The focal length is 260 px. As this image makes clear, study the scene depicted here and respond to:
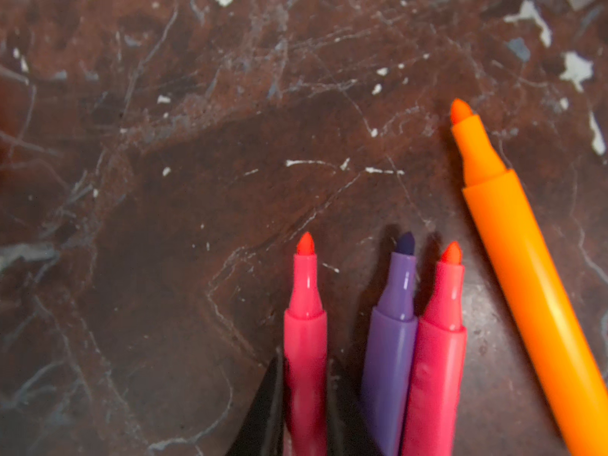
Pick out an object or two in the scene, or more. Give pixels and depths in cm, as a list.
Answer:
- pink-red pen (305, 316): 8.4 cm
- purple pen (391, 348): 8.3 cm
- orange pen (533, 285): 7.9 cm

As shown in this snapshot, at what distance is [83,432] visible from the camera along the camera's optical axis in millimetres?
107

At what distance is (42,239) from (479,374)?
177 mm

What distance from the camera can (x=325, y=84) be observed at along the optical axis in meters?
0.094

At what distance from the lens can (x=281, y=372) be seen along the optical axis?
0.080m

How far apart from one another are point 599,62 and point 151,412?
0.205 metres

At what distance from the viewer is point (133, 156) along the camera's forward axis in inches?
3.96

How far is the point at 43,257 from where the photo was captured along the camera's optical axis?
4.15 inches

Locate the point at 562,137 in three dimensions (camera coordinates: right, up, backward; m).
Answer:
(0.090, 0.030, -0.088)

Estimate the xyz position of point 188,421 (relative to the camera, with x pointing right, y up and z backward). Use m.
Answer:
(-0.046, -0.073, -0.103)

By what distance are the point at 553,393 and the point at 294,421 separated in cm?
8.7

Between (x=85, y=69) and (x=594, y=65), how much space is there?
0.186 metres

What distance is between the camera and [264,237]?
9.8cm

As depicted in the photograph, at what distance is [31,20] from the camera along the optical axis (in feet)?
0.333

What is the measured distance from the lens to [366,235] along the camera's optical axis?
0.310 ft
